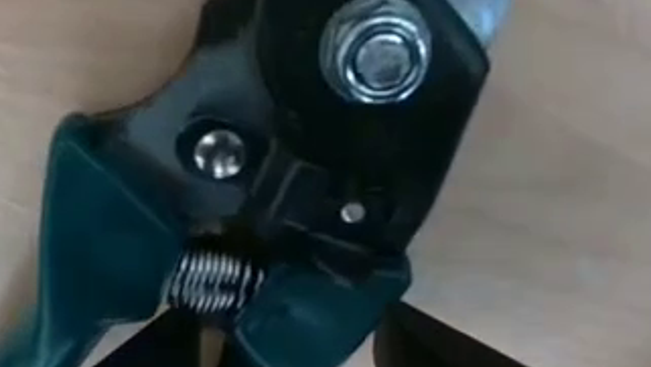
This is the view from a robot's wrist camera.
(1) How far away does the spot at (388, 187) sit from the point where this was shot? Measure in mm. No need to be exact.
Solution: The depth is 85 mm.
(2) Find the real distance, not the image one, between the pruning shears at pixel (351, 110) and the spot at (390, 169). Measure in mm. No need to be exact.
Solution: Approximately 9 mm.
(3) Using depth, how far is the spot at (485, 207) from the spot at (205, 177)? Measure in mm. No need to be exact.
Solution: 42 mm
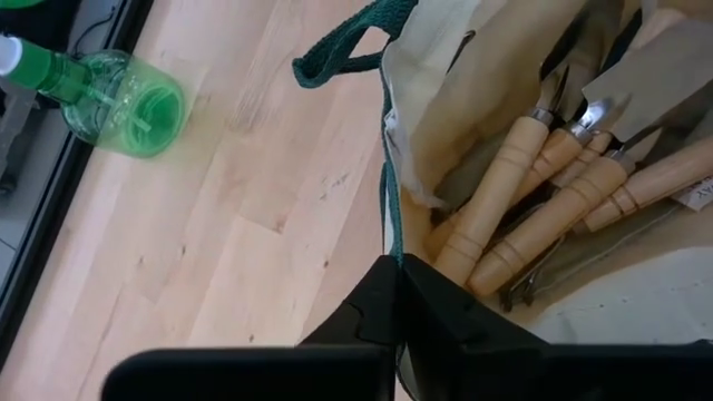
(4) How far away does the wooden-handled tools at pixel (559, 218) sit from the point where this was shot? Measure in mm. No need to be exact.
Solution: The depth is 170 mm.
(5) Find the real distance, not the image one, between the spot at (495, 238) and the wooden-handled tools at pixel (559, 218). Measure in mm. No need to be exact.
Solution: Approximately 31 mm.
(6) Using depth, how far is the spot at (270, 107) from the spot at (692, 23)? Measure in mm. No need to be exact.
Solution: 267 mm
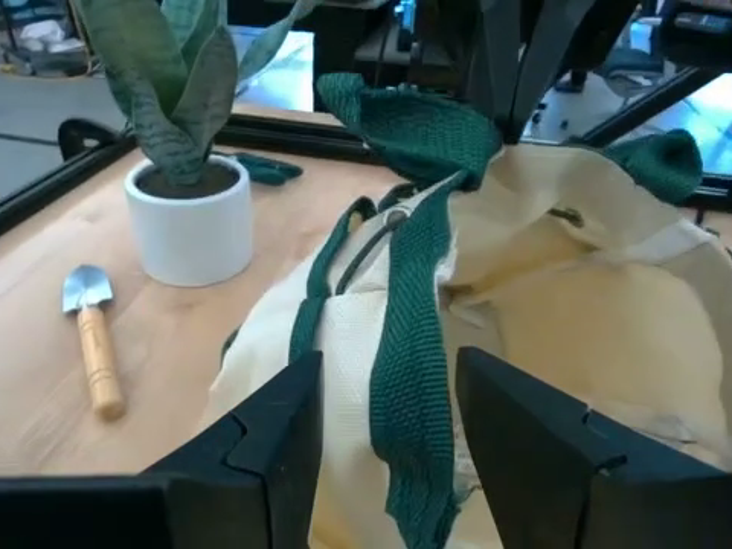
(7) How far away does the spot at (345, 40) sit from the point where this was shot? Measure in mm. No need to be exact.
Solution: The depth is 869 mm.
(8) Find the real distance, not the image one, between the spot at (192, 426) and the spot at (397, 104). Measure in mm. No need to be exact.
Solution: Approximately 226 mm.
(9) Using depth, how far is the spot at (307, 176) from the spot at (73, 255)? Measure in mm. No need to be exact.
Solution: 264 mm
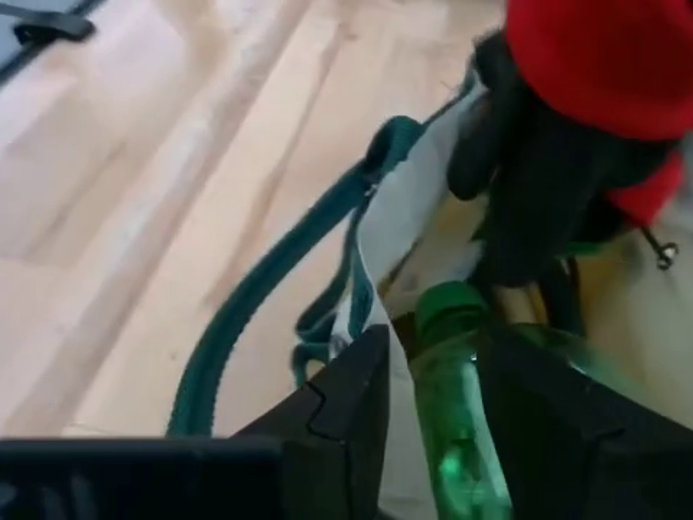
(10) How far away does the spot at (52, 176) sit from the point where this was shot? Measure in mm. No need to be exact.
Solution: The depth is 324 mm.
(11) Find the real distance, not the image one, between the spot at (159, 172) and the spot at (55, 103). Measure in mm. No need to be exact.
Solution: Approximately 116 mm.
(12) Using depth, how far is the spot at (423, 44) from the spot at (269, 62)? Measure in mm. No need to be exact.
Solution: 153 mm
